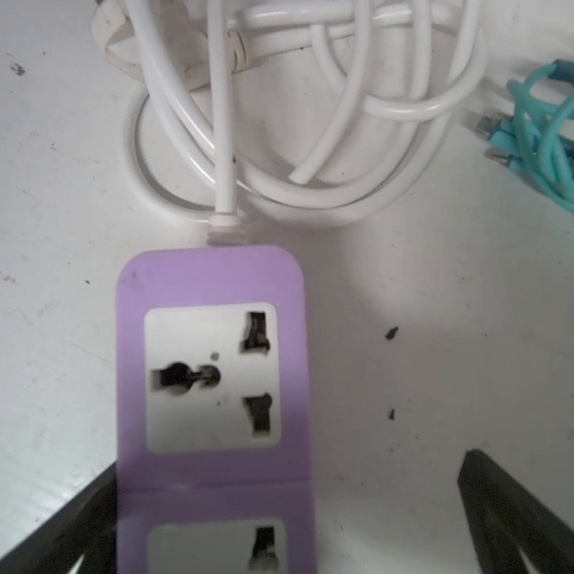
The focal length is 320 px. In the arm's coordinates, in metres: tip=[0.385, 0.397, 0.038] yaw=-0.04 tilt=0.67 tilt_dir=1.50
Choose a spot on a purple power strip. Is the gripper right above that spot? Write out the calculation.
Purple power strip: pixel (231, 485)
Spot straight below the gripper: (305, 467)
Offset right in the image ≈ -0.019 m
Offset up in the image ≈ 0.001 m
Image right, in the arm's axes = (cos(yaw), sin(yaw)) = (cos(-0.04), sin(-0.04)) = (0.999, -0.040)
Image up, in the arm's axes = (-sin(yaw), cos(yaw)) = (0.040, 0.999)
Move = offset right × image right + offset up × image up = -0.019 × (0.999, -0.040) + 0.001 × (0.040, 0.999) = (-0.019, 0.002) m
Target = tip + move = (0.385, 0.397) + (-0.019, 0.002) = (0.366, 0.399) m
Length of the move = √((-0.019)² + 0.002²) = 0.019 m
Lined up (within 0.02 m)? 0.019 < 0.02, so yes
